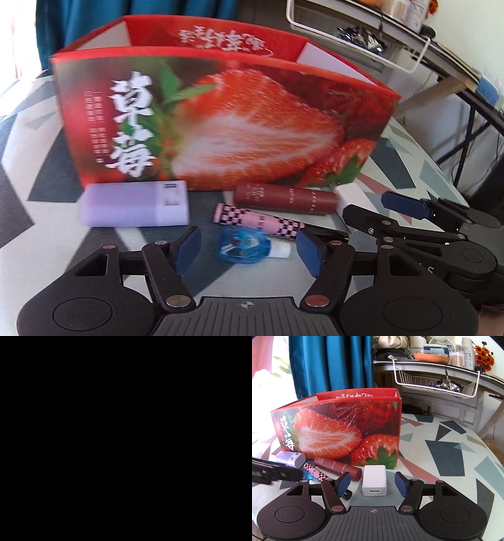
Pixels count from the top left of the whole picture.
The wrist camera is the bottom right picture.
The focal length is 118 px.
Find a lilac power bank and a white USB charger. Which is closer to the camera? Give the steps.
Lilac power bank: at (291, 459), depth ≈ 21.1 cm
White USB charger: at (374, 480), depth ≈ 16.7 cm
Depths: 16.7 < 21.1
Answer: white USB charger
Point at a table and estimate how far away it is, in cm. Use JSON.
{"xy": [449, 449], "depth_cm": 25.8}
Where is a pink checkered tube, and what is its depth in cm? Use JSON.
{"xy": [316, 473], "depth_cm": 18.8}
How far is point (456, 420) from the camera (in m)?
0.47
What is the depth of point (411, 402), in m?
0.93
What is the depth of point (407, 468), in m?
0.21
